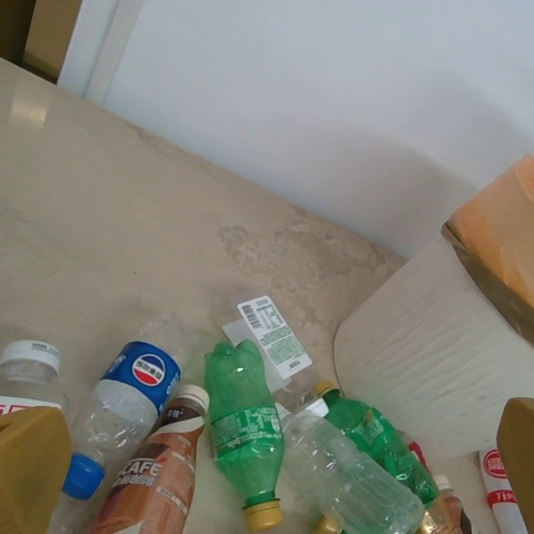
For a straight-on approach to the green bottle at (247, 436), what lateral and vertical repositioning does the gripper need first? No need to be exact.
3 cm to the left, 21 cm down
How far laterally do the gripper fingers have to travel to be aligned with the white cap at (25, 350)? No need to be exact.
18 cm to the left
gap between jaw tips and the blue Pepsi label? No need to be exact.
27 cm
how far ahead of the gripper tips is the white cap at (25, 350) along its axis
No need to be exact.
18 cm
How far is the green bottle at (247, 436) in front of your fingers, counting only the direction they point? No need to be exact.
19 cm
